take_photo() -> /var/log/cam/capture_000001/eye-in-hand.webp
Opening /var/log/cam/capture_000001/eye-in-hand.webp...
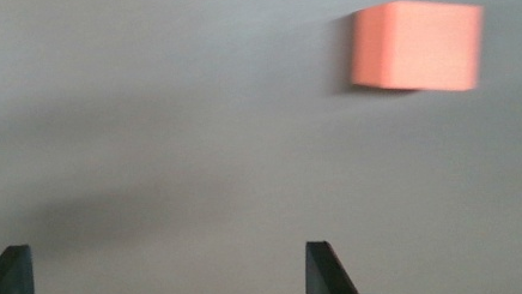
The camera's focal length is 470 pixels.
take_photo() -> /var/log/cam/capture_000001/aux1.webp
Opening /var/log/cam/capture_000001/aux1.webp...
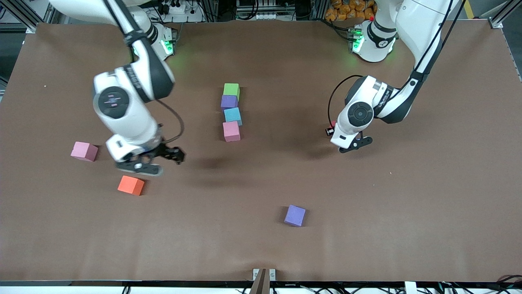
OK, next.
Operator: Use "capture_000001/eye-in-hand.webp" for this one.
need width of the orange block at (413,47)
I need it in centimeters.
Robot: 6.2
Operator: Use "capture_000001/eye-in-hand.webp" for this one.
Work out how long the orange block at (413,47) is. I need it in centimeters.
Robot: 9.4
